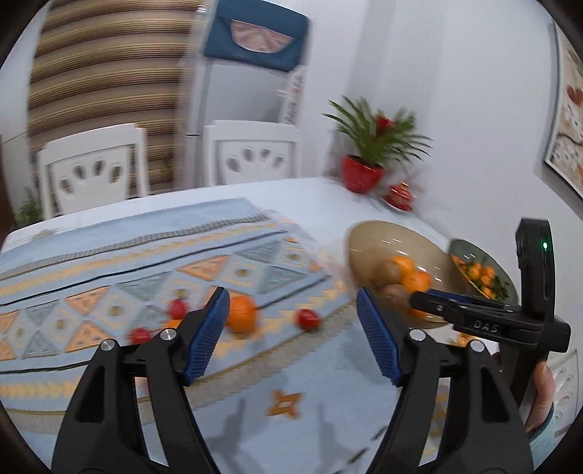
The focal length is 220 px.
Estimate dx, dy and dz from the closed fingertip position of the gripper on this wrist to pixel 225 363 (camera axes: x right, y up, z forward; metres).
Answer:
(-0.074, -0.113, 0.087)

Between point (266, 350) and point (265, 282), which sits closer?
point (266, 350)

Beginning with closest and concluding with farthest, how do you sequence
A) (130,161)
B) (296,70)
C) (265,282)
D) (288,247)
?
1. (265,282)
2. (288,247)
3. (130,161)
4. (296,70)

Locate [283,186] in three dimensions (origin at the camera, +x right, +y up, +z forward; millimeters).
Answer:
(-24, 146, 680)

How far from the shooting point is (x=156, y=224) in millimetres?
389

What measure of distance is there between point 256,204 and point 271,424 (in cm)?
47.0

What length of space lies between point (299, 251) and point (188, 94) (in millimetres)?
1028

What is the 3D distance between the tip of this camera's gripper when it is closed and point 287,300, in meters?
0.194

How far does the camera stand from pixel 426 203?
710mm

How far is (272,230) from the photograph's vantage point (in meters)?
0.437

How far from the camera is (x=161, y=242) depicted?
34.0 centimetres

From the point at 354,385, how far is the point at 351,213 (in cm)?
48.3

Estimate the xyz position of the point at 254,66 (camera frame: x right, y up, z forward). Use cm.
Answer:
(-18.3, 84.4, 89.3)

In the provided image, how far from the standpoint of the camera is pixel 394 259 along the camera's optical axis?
0.409 m

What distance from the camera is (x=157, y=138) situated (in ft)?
4.421

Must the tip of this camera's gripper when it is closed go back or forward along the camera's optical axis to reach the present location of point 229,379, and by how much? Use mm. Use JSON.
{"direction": "forward", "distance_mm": 72}

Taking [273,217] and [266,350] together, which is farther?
[273,217]

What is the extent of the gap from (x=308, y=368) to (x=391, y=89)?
93.1cm

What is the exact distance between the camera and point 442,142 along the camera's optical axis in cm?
60.3

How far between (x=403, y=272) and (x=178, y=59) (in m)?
1.794

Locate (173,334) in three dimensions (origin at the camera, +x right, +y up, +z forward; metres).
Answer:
(-0.044, -0.038, 0.070)

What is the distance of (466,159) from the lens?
1.805ft

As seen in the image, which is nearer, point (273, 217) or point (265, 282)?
point (265, 282)

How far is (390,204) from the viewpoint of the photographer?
710 millimetres

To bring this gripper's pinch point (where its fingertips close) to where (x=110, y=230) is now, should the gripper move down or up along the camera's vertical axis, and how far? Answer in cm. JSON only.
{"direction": "up", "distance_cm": 4.0}

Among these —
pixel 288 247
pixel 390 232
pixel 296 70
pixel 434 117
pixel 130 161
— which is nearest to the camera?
pixel 288 247

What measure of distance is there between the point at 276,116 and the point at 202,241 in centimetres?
103.5
